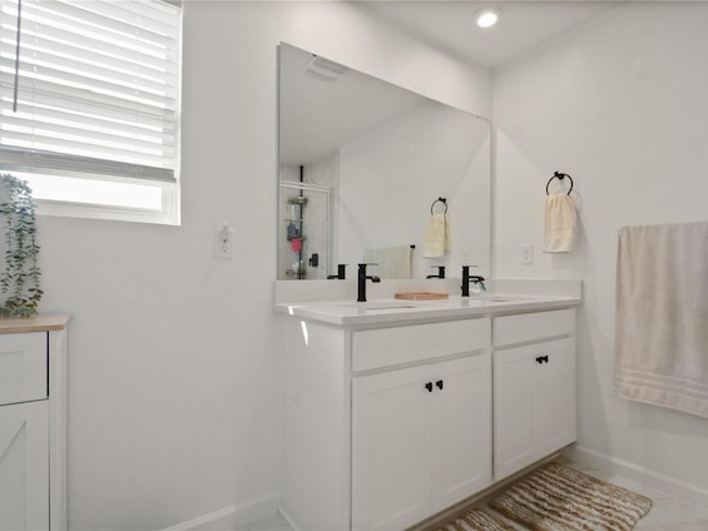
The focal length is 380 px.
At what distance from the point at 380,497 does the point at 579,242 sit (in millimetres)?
1707

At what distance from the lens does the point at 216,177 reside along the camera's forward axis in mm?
1580

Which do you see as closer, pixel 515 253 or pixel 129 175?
pixel 129 175

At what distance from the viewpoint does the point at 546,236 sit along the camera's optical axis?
219 cm

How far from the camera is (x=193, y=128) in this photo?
1.53 m

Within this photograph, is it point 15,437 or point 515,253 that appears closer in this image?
point 15,437

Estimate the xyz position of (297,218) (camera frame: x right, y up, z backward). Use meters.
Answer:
(-0.26, 0.22, -1.78)

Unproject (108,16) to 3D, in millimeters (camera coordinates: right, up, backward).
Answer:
(-910, 921, -1420)

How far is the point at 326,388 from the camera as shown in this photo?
1382mm

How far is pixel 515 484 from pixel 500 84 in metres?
2.41

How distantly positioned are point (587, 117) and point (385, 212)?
4.09ft

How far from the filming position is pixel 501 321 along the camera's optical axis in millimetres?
1748

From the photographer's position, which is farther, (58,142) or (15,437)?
(58,142)

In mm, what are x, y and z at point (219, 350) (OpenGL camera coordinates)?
(-550, -347, -1570)

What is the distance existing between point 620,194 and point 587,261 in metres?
0.38

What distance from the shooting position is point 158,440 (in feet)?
4.74

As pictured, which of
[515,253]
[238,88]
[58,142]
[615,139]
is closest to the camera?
[58,142]

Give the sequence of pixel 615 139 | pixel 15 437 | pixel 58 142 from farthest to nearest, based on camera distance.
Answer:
pixel 615 139
pixel 58 142
pixel 15 437

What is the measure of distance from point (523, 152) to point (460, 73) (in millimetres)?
642

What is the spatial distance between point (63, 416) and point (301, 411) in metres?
0.79

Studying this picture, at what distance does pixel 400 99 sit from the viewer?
7.02 feet

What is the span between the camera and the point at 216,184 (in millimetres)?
1579

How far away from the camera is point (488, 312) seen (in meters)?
1.69
